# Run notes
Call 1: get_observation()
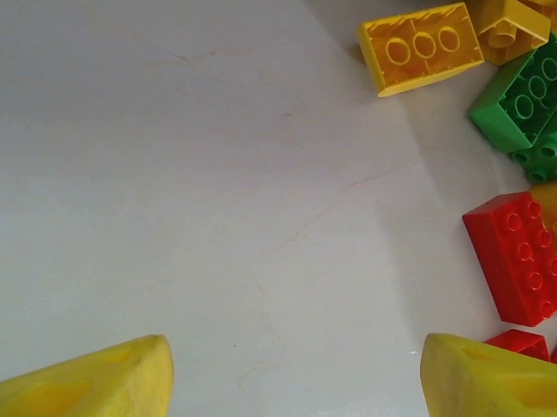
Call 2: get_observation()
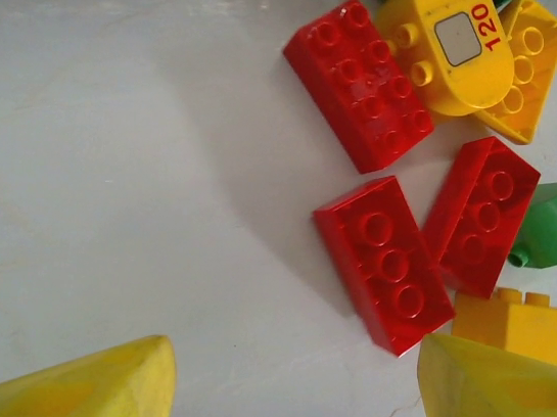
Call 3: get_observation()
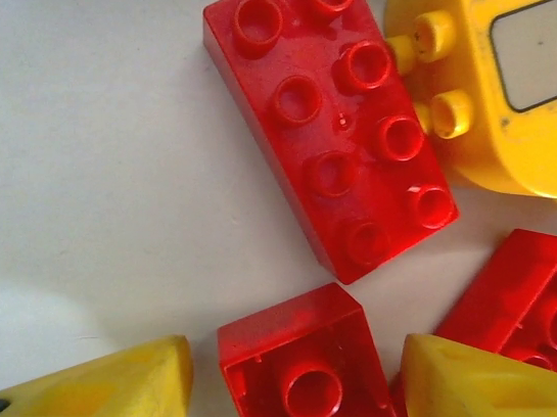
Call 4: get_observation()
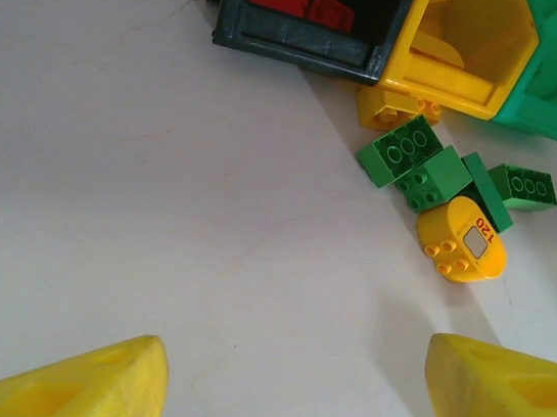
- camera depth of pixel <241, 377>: 21.8 cm
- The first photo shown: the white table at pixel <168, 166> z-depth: 16.6 cm
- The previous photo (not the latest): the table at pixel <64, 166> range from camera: 9.2 cm
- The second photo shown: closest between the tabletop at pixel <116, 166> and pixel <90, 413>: pixel <90, 413>
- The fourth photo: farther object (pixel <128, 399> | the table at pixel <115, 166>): the table at pixel <115, 166>
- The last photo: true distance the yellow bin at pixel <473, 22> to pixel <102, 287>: 36.4 cm
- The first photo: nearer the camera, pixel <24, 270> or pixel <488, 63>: pixel <24, 270>
